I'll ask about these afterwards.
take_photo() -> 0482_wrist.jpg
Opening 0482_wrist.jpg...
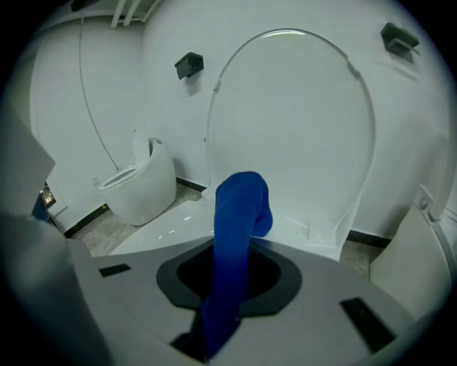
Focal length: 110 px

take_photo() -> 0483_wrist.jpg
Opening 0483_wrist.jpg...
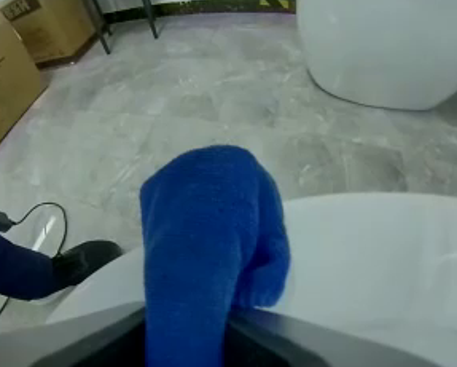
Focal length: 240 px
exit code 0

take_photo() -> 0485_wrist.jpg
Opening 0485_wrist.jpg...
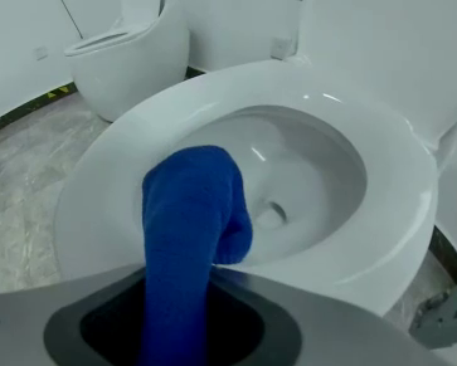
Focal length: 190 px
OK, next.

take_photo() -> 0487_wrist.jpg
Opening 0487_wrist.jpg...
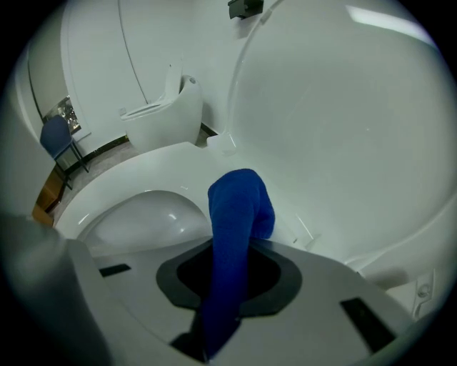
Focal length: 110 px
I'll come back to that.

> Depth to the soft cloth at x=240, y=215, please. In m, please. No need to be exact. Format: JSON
{"estimate_m": 0.08}
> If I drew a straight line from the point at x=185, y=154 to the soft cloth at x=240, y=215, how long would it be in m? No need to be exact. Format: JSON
{"estimate_m": 0.16}
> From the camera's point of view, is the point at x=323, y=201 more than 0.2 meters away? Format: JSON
{"estimate": false}
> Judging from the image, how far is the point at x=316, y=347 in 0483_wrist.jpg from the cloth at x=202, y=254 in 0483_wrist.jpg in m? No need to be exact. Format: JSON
{"estimate_m": 0.05}
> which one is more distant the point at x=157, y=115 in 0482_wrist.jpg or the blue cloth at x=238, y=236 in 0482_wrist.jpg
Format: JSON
{"estimate": "point at x=157, y=115 in 0482_wrist.jpg"}
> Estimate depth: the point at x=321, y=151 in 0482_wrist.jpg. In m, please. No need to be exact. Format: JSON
{"estimate_m": 0.14}
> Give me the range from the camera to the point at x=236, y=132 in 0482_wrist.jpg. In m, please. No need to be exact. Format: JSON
{"estimate_m": 0.23}
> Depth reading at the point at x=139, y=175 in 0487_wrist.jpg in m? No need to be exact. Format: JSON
{"estimate_m": 0.17}
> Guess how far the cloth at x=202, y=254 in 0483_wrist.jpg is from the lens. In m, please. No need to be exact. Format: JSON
{"estimate_m": 0.08}
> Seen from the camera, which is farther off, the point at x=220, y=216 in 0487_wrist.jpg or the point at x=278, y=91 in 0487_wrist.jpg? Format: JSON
{"estimate": "point at x=278, y=91 in 0487_wrist.jpg"}
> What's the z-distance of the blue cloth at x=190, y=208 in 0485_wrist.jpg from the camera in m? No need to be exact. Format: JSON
{"estimate_m": 0.09}
